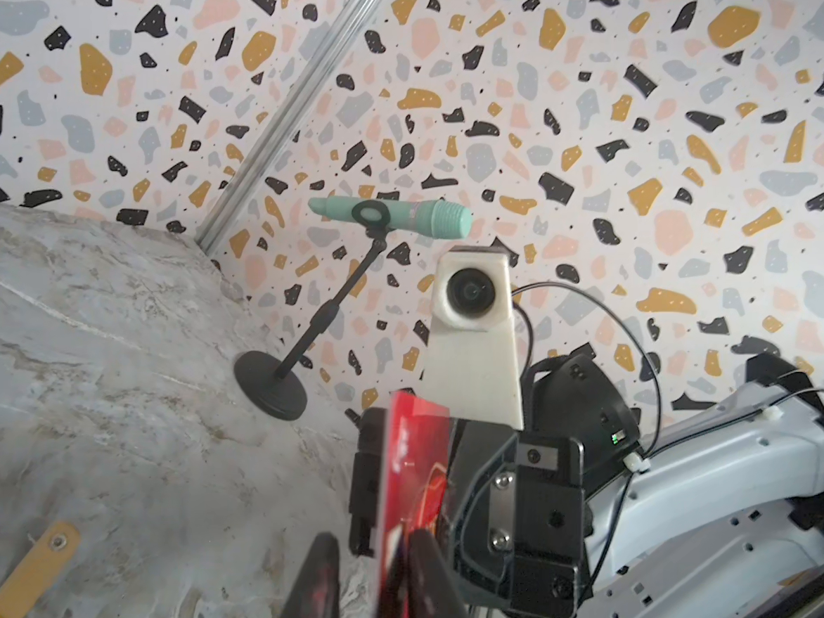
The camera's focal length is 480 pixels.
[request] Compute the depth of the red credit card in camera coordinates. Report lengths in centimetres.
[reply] 9.7cm
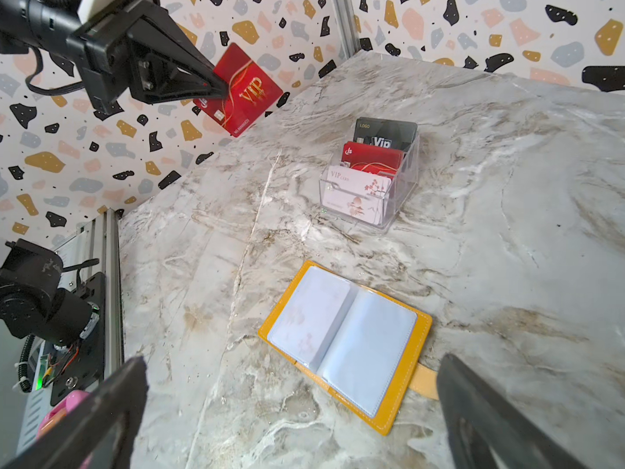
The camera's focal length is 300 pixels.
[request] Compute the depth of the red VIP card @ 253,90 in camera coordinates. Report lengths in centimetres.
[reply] 26.2cm
